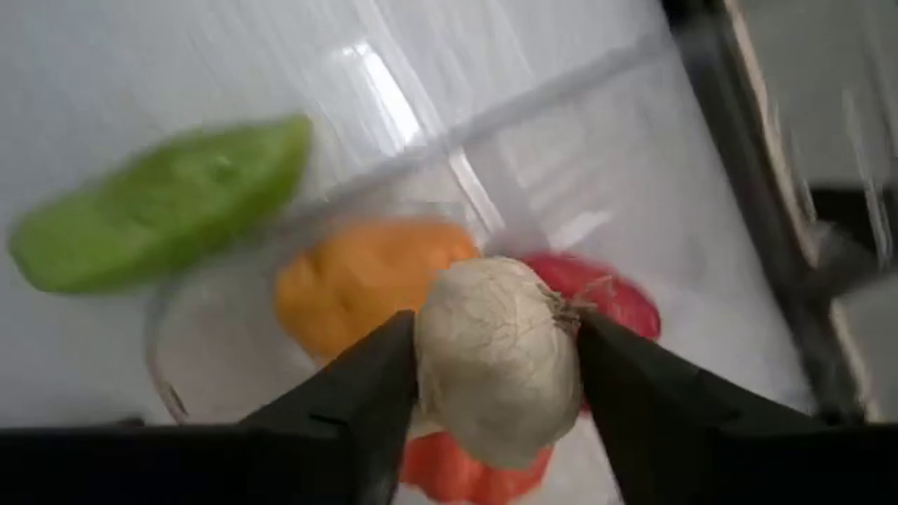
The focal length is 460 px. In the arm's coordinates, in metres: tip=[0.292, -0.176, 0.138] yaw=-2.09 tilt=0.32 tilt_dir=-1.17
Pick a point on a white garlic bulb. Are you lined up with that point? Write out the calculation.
White garlic bulb: pixel (494, 357)
Going straight down, the gripper lands at: (496, 334)
Offset right in the image ~ -0.006 m
Offset up in the image ~ 0.001 m
Image right, in the arm's axes = (cos(yaw), sin(yaw)) = (cos(-2.09), sin(-2.09)) = (-0.496, -0.868)
Image up, in the arm's axes = (-sin(yaw), cos(yaw)) = (0.868, -0.496)
Move = offset right * image right + offset up * image up = -0.006 * (-0.496, -0.868) + 0.001 * (0.868, -0.496) = (0.004, 0.005) m
New position = tip + move = (0.292, -0.176) + (0.004, 0.005) = (0.296, -0.171) m
Length of the move = sqrt(0.004**2 + 0.005**2) = 0.006 m
Lined up (within 0.02 m)? 0.006 < 0.02, so yes
